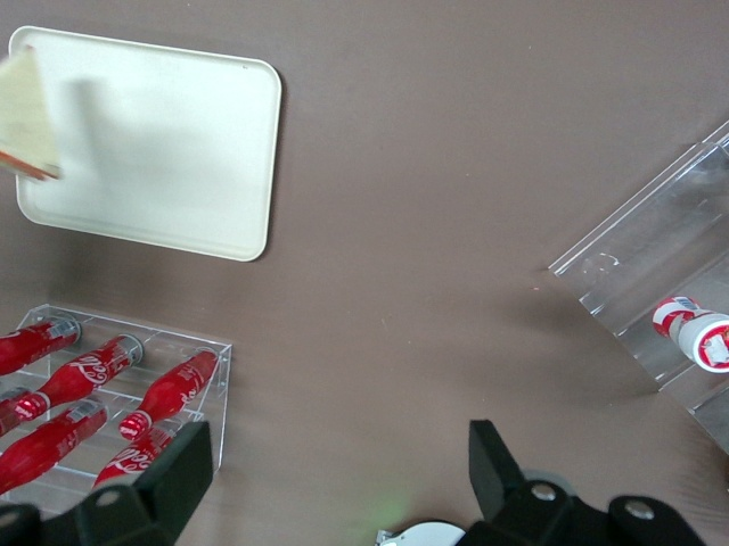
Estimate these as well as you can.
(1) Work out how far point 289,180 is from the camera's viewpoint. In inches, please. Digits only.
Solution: 23.3
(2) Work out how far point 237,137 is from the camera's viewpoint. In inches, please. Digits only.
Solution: 22.8
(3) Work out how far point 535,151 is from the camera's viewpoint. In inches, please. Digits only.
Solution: 21.9
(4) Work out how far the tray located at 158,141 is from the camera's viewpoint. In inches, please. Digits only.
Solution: 23.3
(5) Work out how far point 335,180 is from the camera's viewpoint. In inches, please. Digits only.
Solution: 23.0
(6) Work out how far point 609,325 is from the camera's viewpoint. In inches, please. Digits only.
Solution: 23.5
